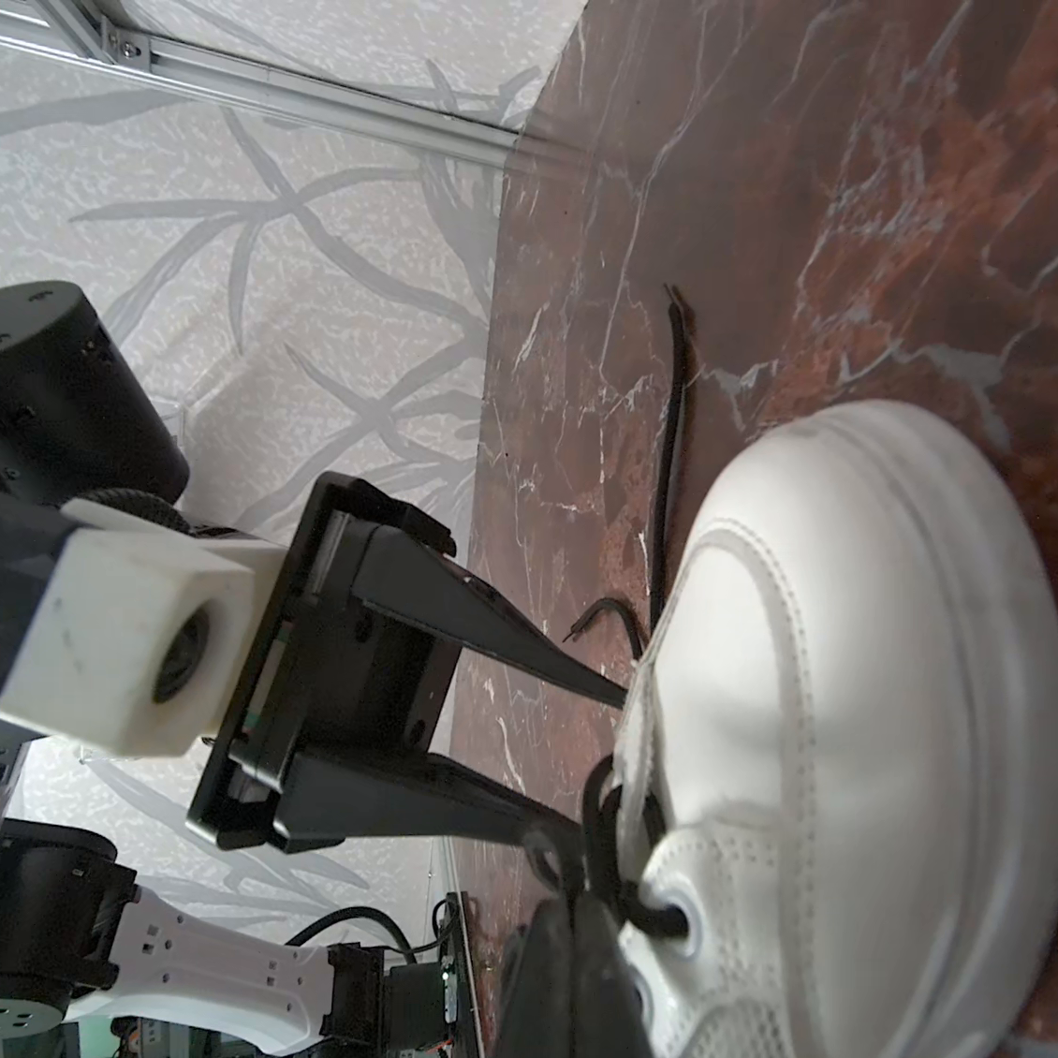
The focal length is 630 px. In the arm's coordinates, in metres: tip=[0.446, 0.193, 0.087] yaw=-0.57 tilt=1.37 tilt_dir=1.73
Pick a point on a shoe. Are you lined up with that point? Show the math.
Shoe: at (844, 739)
Where the gripper would land if lowered straight down: (691, 919)
Error right in the picture ≈ 0.023 m
Error up in the picture ≈ 0.025 m
Picture right, in the arm's axes = (cos(yaw), sin(yaw)) = (cos(-0.57), sin(-0.57)) = (0.842, -0.540)
Picture up, in the arm's axes = (-sin(yaw), cos(yaw)) = (0.540, 0.842)
Move = error right · picture right + error up · picture up = 0.023 · (0.842, -0.540) + 0.025 · (0.540, 0.842) = (0.033, 0.009) m
Target = tip + move = (0.446, 0.193) + (0.033, 0.009) = (0.479, 0.202) m
Length of the move = √(0.033² + 0.009²) = 0.034 m
Lined up (within 0.02 m)? 0.034 ≥ 0.02, so no
